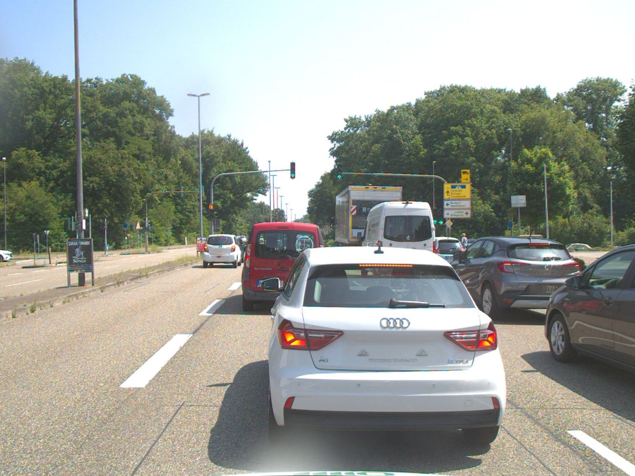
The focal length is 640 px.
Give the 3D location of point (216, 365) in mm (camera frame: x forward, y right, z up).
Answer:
(7485, -1185, -1426)

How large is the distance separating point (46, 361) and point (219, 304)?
6636mm

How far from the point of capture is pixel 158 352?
27.1 ft

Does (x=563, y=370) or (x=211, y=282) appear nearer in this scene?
(x=563, y=370)

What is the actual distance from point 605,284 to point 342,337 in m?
4.37

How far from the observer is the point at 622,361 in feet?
22.3

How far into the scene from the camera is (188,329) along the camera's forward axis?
10.3 meters

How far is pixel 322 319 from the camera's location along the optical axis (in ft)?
14.1

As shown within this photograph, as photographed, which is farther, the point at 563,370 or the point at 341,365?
the point at 563,370

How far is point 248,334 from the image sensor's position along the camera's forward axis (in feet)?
33.1

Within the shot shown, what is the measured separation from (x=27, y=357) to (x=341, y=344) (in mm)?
5384

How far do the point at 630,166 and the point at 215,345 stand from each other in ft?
68.1

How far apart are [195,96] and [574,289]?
37.2 metres

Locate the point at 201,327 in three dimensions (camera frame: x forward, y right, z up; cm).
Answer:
(1071, -194, -143)

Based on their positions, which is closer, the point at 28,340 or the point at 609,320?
the point at 609,320

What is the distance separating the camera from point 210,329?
10484 millimetres

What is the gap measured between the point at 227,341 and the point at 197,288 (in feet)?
31.9

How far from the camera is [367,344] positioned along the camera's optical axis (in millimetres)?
4272

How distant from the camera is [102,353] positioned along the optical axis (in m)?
8.23

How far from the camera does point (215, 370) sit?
24.1 feet

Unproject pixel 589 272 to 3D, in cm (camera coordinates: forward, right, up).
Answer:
(789, 334, -40)

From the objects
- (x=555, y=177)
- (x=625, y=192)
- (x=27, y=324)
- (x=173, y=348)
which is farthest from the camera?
(x=555, y=177)

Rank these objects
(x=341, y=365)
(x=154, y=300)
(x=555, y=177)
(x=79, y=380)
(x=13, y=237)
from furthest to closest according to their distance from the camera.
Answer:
1. (x=13, y=237)
2. (x=555, y=177)
3. (x=154, y=300)
4. (x=79, y=380)
5. (x=341, y=365)
